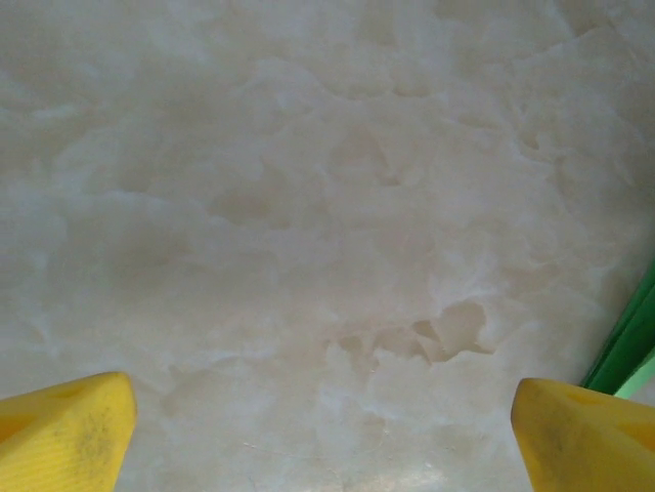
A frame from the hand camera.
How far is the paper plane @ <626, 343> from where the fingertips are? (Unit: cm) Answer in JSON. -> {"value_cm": 20.4}
